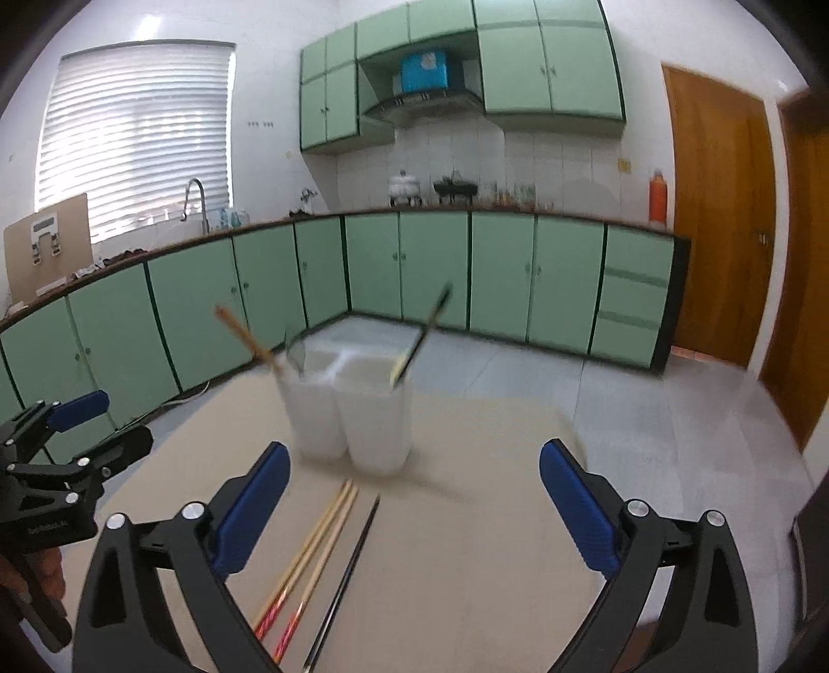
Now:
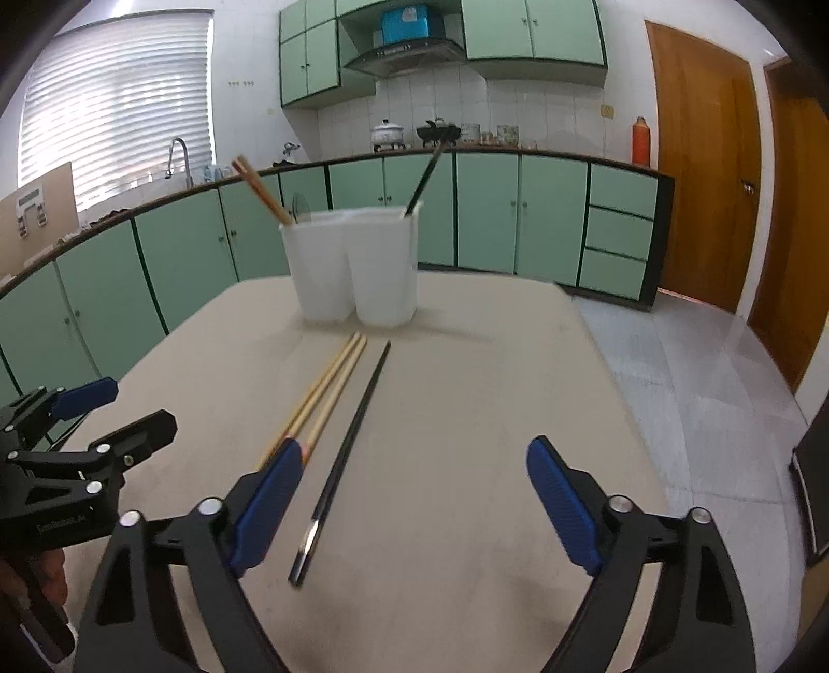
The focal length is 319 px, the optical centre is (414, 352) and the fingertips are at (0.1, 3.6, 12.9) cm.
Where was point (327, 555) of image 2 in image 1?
out of view
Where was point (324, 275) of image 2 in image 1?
[318, 422]
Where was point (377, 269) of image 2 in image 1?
[368, 429]
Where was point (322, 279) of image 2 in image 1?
[316, 425]
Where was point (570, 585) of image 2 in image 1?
out of view
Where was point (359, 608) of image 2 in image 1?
out of view
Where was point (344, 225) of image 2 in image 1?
[335, 385]
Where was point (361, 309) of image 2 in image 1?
[355, 456]
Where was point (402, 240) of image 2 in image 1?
[392, 409]
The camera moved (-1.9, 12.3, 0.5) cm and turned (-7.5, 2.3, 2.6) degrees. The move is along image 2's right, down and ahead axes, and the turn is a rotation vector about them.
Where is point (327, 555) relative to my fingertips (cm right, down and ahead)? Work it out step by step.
Match in image 1: out of view, so can't triangulate
Depth ~ 14.3 cm
Right of the camera ~ -4.7 cm
Down from the camera ~ 11.0 cm
From the fingertips = (right, down, depth) - fingertips = (-4.7, 11.0, 14.3) - (0.1, 3.6, 12.9) = (-4.8, 7.4, 1.4) cm
If I closed now, would that point be between the fingertips? no
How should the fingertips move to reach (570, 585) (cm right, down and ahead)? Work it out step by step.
Match in image 1: out of view, so can't triangulate
Depth ~ 11.6 cm
Right of the camera ~ 8.0 cm
Down from the camera ~ 11.9 cm
From the fingertips = (right, down, depth) - fingertips = (8.0, 11.9, 11.6) - (0.1, 3.6, 12.9) = (7.9, 8.3, -1.3) cm
If I closed now, would that point be between the fingertips? no
